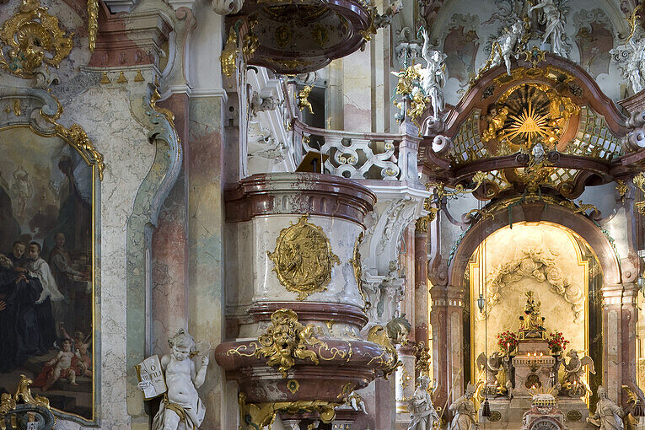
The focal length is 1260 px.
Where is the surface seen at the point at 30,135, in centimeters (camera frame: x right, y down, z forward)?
(-241, -66, 1035)

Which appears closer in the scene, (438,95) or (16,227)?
(16,227)

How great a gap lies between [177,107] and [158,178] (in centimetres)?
77

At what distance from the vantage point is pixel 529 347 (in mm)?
27917

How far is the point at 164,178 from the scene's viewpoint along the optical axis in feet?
34.0

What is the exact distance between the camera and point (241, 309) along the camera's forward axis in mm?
10830

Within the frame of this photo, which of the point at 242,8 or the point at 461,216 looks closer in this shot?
the point at 242,8

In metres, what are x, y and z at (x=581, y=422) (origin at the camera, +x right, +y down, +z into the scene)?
(5.56, 4.47, 27.24)

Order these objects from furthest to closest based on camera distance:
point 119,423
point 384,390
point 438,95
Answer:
point 438,95
point 384,390
point 119,423

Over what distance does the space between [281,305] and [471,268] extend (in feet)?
60.4

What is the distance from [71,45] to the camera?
1050cm

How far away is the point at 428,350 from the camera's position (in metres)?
27.0

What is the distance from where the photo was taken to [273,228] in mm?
10782

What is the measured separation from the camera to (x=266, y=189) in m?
10.7

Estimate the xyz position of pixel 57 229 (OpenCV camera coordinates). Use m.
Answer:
(-2.17, 0.12, 10.27)

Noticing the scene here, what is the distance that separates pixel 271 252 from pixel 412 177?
1020 cm

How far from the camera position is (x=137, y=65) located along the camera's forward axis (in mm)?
10598

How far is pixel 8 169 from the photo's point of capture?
10.2m

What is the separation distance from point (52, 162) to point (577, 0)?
2079 cm

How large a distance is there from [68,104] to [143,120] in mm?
653

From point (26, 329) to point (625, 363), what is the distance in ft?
64.0

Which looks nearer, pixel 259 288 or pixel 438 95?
pixel 259 288

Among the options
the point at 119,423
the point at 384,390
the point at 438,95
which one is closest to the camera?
the point at 119,423
